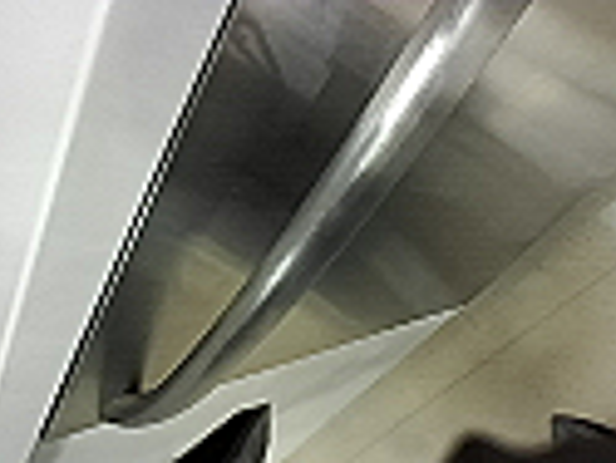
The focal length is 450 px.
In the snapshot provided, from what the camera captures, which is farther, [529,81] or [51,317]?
[529,81]

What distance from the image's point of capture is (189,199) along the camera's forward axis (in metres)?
0.217

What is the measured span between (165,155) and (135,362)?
18.1 centimetres

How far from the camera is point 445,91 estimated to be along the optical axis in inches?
5.69

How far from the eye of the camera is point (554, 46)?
0.987 feet

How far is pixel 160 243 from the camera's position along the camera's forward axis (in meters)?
0.231

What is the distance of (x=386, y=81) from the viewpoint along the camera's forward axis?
15.5 centimetres

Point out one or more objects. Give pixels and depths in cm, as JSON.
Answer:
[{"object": "dishwasher", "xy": [308, 160], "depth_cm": 23.3}, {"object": "long bar handle", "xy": [342, 184], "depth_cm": 16.6}, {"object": "white strip", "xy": [96, 209], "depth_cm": 19.0}]

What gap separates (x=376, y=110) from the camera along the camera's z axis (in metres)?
0.153

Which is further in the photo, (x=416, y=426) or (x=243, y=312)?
(x=416, y=426)

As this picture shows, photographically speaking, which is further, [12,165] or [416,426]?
[416,426]

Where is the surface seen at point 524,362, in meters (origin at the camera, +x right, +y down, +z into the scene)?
(0.436, 0.264, 0.861)

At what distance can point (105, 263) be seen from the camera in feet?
0.714

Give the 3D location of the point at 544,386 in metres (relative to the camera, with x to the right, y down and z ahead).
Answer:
(0.463, 0.305, 0.834)

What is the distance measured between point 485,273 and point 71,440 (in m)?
0.613

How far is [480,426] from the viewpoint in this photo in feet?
3.052

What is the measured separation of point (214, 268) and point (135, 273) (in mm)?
46

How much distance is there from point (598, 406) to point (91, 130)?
0.924m
